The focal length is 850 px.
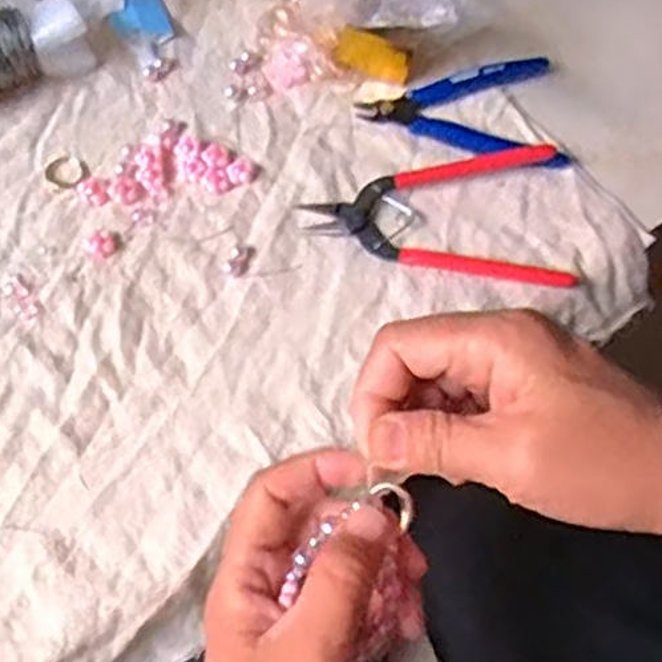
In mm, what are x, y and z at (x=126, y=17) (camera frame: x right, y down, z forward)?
(-124, -190, 511)

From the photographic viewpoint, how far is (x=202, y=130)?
0.489 m

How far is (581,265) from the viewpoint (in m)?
0.459

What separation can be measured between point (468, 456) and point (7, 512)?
0.727 feet

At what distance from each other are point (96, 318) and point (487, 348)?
0.724 ft

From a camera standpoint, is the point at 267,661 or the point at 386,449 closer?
the point at 267,661

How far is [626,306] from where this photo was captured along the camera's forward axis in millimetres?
465

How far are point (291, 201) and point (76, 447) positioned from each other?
174mm

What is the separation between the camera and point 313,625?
0.280 meters

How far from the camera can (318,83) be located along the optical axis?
505 mm

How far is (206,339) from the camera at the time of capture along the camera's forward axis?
429mm

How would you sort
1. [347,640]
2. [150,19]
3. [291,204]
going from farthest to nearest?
[150,19] → [291,204] → [347,640]

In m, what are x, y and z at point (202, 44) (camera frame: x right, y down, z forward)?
(-0.079, -0.176, 0.519)

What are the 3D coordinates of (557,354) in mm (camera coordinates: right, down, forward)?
(79, 8, 295)

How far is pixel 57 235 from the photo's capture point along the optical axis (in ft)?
1.485

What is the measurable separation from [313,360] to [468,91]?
199 mm

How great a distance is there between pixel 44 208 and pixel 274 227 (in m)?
0.126

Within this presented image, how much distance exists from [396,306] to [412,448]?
0.461 feet

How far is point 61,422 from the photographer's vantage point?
407 millimetres

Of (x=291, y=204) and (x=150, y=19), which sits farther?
(x=150, y=19)

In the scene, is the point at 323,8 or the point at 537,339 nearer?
the point at 537,339

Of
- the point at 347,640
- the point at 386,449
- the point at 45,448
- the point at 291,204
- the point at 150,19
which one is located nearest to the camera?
the point at 347,640

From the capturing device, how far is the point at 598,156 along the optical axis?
1.631ft
